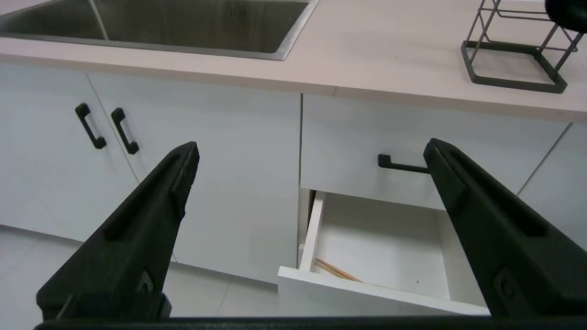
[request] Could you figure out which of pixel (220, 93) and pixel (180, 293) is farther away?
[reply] pixel (180, 293)
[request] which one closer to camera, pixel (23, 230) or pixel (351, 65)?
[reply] pixel (351, 65)
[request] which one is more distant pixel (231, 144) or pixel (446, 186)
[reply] pixel (231, 144)
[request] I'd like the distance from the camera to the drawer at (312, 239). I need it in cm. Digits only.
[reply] 56.3
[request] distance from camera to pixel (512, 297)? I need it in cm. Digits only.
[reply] 8.1
